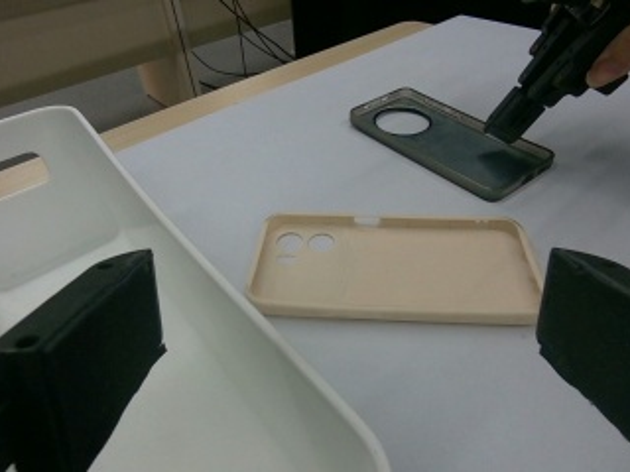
| the spot at (67, 431) observed depth (centimetres) | 6 |
| straight-line distance the spot at (518, 107) to the spot at (577, 268) (centimetres) | 28 |
| distance camera to the spot at (176, 71) (centimetres) | 173 |
| straight-line distance the spot at (67, 431) to the spot at (67, 370) (centimetres) | 1 |
| the spot at (414, 368) depth value (centimetres) | 21 |
| the spot at (67, 370) depth from viewpoint (centimetres) | 6 |
| closer one (the spot at (485, 309), the spot at (518, 107)) | spot at (485, 309) |
